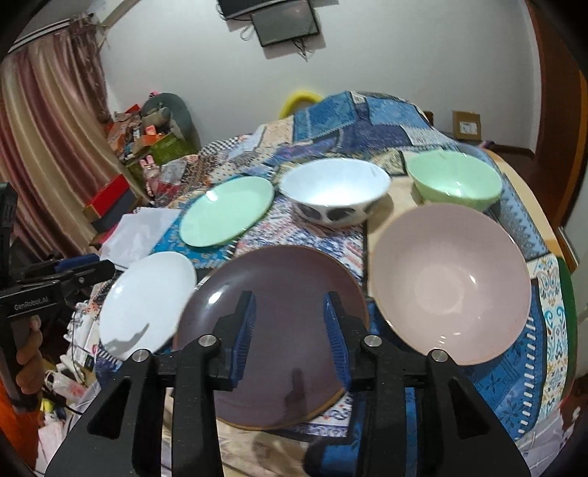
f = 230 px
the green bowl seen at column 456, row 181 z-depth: 0.26 m
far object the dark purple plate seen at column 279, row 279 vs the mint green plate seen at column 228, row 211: the mint green plate
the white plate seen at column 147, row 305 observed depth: 0.28 m
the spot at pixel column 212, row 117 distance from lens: 1.49 m
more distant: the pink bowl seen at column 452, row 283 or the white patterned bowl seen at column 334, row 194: the white patterned bowl
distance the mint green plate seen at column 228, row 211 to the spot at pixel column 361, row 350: 0.35 m
